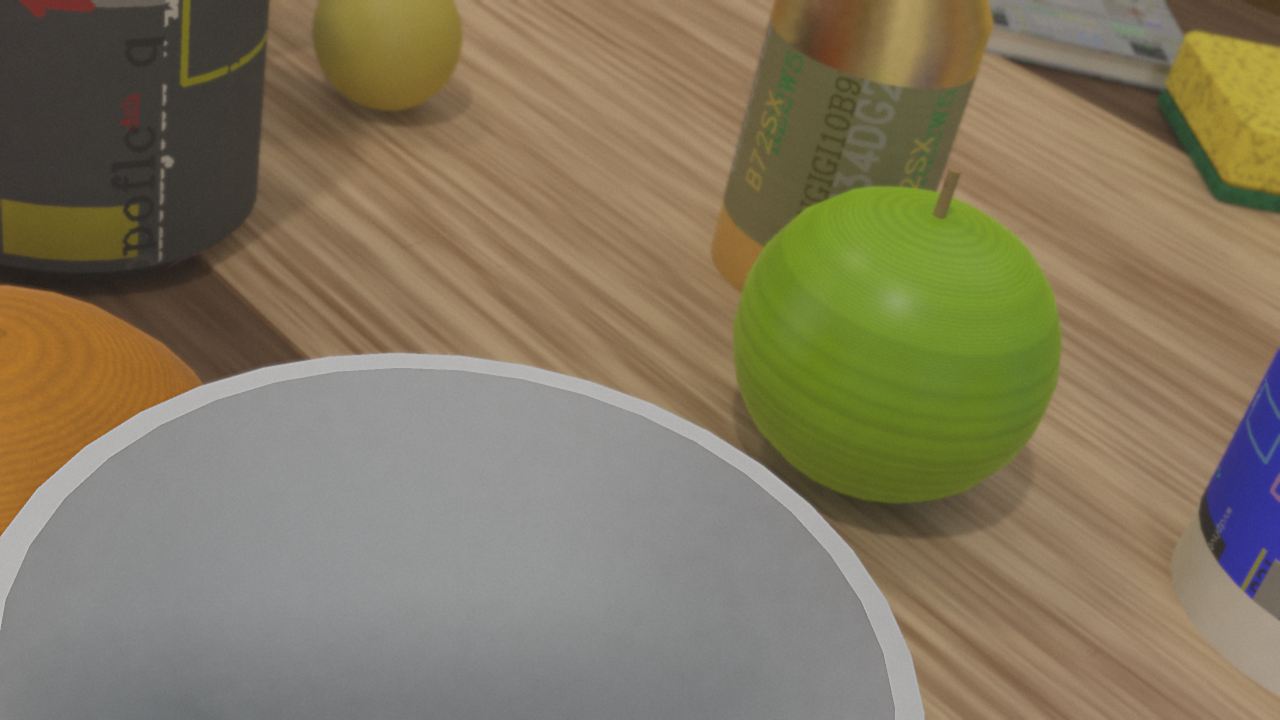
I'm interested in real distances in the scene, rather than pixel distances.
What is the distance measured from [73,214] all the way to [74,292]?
2.2 cm

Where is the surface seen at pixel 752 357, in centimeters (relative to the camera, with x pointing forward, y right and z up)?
(30.6, 2.2, 0.0)

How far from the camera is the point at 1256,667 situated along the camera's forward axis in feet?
0.986

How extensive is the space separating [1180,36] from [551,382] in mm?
458

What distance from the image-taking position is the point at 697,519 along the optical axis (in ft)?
0.613

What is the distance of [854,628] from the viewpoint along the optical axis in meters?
0.167

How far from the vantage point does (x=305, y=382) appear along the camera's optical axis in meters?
0.179

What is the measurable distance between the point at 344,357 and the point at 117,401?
41 millimetres

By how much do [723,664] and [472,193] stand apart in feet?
0.745

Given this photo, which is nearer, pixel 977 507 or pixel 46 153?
pixel 46 153

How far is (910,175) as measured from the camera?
359 millimetres

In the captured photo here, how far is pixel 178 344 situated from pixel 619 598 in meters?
0.160

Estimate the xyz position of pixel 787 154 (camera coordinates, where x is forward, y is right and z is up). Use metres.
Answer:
(0.360, 0.034, 0.047)

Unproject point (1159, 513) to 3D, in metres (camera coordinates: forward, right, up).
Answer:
(0.341, 0.114, -0.034)

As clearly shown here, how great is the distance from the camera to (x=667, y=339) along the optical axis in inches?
14.16

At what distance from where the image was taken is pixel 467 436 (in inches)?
7.51

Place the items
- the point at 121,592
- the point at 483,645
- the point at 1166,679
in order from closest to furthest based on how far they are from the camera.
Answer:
the point at 121,592
the point at 483,645
the point at 1166,679

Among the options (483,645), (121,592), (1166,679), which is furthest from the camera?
(1166,679)

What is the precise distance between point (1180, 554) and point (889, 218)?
0.095 meters

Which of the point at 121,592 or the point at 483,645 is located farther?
the point at 483,645

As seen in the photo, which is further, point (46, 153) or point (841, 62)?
point (841, 62)

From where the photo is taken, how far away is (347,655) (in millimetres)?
209

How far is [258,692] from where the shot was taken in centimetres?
20.5
